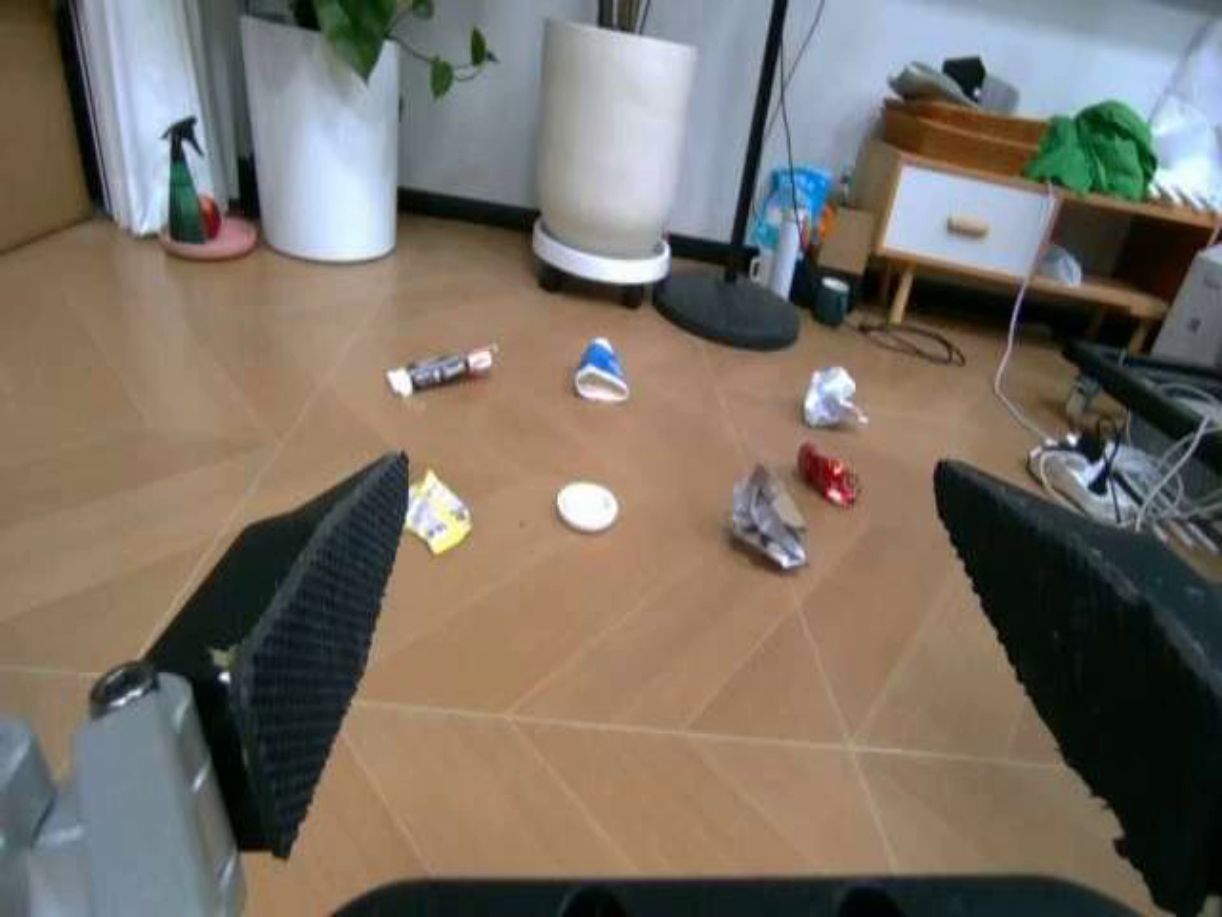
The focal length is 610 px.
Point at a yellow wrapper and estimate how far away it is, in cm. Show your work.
Pixel: (440, 516)
Endpoints: (416, 533), (454, 495)
Span in pixels = sqrt((454 - 416)**2 + (533 - 495)**2) = 54 px
Actual span ~ 7.6 cm
Depth = focal length * actual span / span in pixels = 610 * 7.6 / 54 = 85.9 cm
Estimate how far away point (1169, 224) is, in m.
1.99
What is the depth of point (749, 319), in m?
1.65
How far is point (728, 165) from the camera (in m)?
2.06
